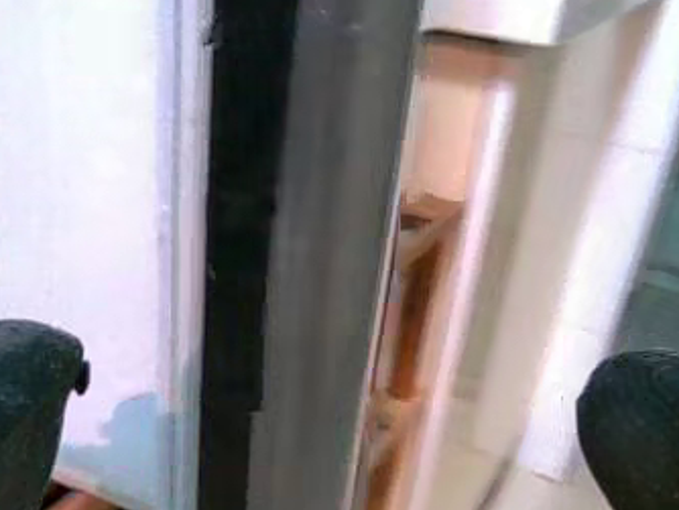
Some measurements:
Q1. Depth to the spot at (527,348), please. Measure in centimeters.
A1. Approximately 102.6 cm

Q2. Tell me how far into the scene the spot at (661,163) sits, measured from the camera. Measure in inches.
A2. Approximately 41.8 in

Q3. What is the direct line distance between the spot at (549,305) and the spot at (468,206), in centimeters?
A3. Approximately 44.2 cm

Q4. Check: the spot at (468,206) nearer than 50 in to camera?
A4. Yes

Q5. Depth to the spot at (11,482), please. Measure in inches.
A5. Approximately 3.0 in

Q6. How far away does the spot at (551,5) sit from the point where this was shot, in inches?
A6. Approximately 23.1 in

